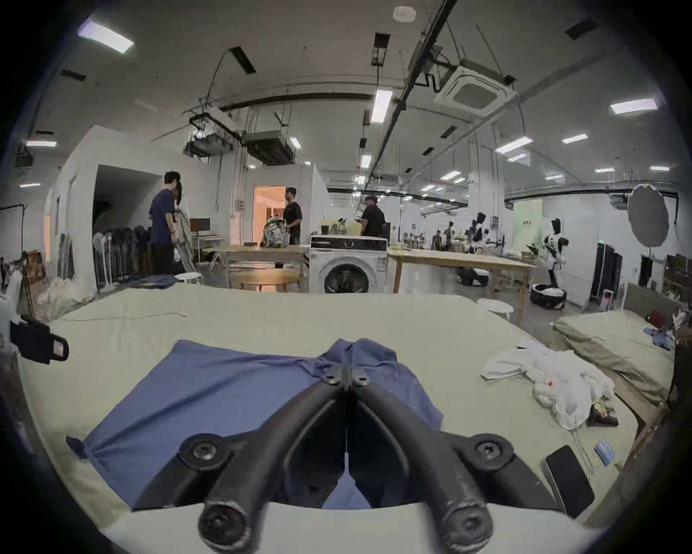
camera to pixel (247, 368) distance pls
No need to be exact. approx. 16 in
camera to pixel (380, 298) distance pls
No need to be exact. approx. 38 in
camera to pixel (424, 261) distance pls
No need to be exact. approx. 60 in
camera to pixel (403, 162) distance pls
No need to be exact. approx. 324 in
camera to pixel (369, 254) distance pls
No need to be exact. approx. 59 in
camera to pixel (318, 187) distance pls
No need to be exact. approx. 274 in
